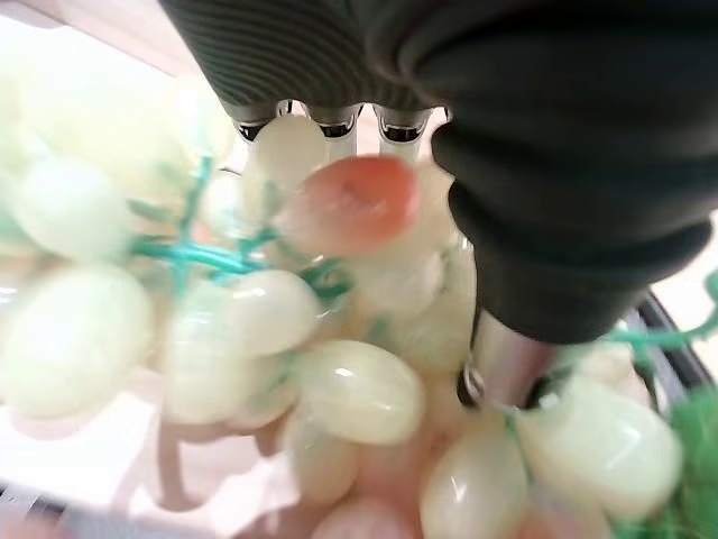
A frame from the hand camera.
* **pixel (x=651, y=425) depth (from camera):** 0.10 metres
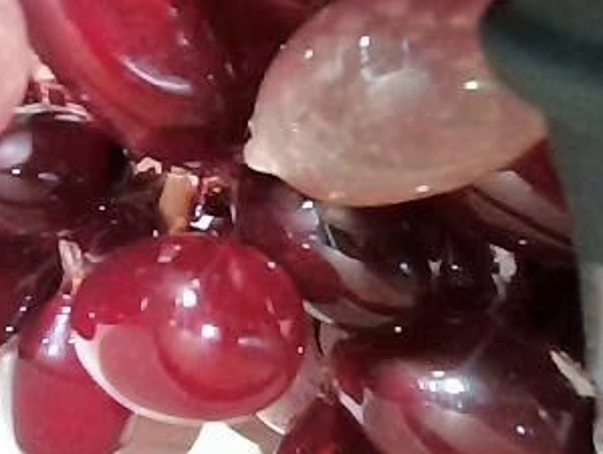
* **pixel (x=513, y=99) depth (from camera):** 0.07 metres
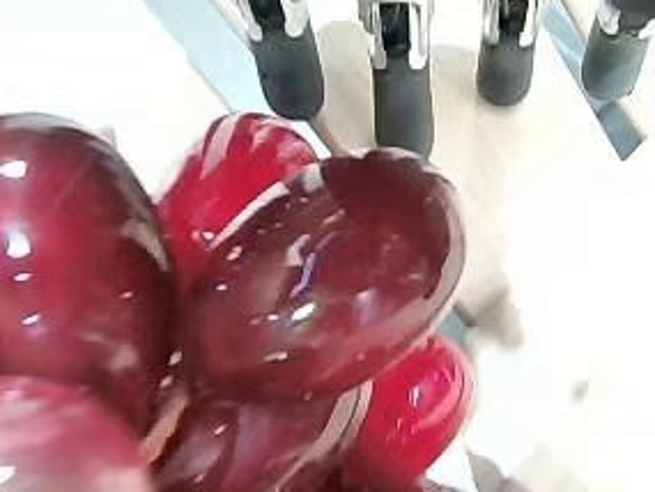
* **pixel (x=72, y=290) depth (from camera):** 0.09 metres
